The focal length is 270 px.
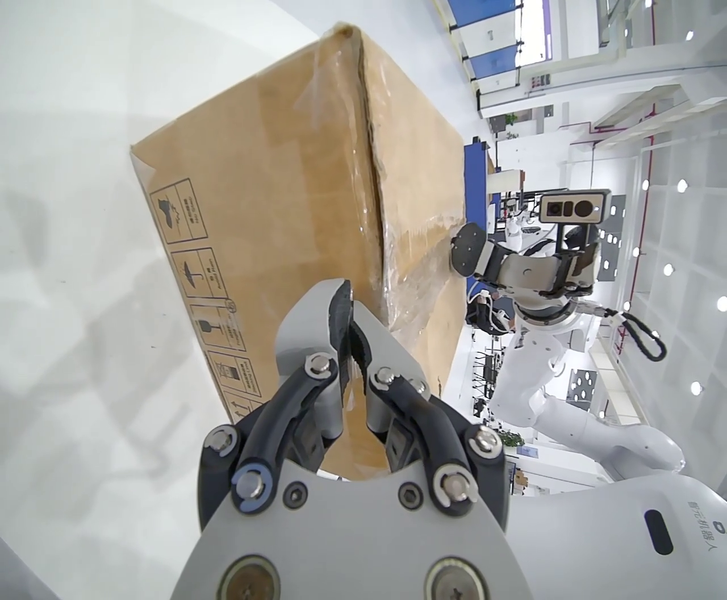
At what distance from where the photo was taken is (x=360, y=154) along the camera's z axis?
110 millimetres

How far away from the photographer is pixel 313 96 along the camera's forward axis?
10.5 centimetres

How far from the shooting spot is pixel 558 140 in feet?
19.05

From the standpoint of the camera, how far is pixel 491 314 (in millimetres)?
3184

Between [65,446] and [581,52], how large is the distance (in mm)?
7509

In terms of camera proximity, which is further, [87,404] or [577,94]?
[577,94]

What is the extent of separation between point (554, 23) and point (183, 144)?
7109mm

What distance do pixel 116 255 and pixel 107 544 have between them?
178 millimetres

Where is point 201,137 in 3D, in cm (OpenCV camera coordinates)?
(-7.7, -8.5, 13.3)

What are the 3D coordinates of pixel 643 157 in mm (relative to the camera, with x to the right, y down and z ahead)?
(6396, -3299, 5388)

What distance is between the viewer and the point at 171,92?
0.596 feet

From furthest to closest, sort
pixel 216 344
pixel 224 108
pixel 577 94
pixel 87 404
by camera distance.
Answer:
pixel 577 94
pixel 216 344
pixel 87 404
pixel 224 108

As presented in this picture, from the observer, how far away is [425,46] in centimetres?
298.7

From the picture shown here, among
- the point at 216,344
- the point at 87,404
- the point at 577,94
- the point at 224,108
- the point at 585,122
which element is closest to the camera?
the point at 224,108

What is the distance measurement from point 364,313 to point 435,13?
518.5cm

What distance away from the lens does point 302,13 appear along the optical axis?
50.28 inches

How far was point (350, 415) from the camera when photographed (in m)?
0.16

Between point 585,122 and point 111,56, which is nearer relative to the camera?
point 111,56

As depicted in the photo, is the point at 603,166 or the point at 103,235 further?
the point at 603,166

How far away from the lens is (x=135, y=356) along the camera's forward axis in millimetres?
169

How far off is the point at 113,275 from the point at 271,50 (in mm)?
270

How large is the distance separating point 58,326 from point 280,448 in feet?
0.52

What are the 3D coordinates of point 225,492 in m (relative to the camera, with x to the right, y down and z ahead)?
(-0.030, 0.044, 0.061)
